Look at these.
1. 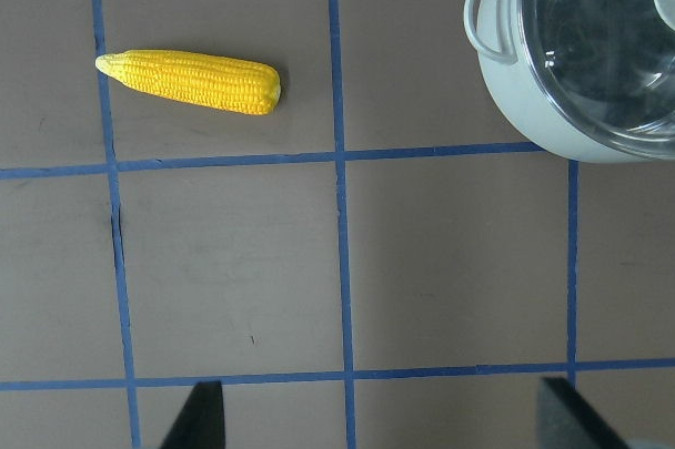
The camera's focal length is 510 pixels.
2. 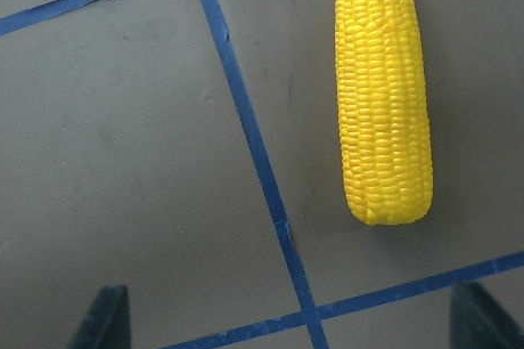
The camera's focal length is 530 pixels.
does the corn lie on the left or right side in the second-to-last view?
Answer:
Left
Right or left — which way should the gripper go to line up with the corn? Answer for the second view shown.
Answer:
Right
